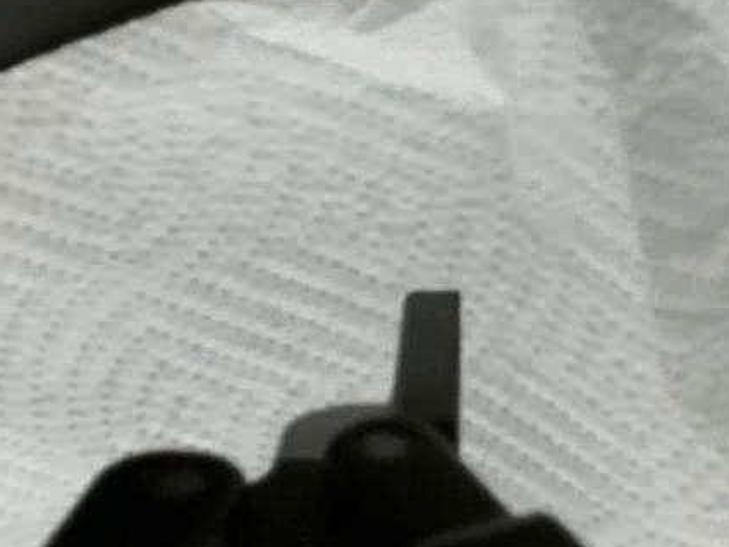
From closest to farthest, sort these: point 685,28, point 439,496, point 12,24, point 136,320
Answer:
point 439,496
point 685,28
point 12,24
point 136,320

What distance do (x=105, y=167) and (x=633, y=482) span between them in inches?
4.22

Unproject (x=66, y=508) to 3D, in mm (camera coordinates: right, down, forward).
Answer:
(-57, 45, 252)

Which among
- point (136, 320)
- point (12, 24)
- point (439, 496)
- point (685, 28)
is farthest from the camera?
point (136, 320)

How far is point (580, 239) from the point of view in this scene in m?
0.204

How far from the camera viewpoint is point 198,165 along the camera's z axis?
0.209m

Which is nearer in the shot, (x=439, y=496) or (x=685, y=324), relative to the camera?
(x=439, y=496)

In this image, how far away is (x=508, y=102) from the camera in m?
0.192

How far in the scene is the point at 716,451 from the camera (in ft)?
0.722

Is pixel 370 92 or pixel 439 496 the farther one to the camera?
pixel 370 92

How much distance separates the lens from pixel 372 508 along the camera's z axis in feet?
0.376

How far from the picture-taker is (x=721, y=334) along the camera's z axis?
209mm

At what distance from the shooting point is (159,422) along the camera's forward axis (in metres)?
0.236

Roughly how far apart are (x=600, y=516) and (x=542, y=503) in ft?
0.036

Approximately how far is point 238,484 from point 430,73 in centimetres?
9.1

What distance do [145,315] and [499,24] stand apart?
83mm

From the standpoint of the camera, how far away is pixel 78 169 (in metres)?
0.212

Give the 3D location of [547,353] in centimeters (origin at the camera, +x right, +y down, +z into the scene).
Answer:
(3.2, 1.4, 21.7)

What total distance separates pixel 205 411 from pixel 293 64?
0.234 ft

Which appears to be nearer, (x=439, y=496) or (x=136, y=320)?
(x=439, y=496)

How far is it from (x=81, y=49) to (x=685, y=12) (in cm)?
9.2

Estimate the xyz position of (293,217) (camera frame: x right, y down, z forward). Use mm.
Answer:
(-12, -9, 212)

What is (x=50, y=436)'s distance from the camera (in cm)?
24.1
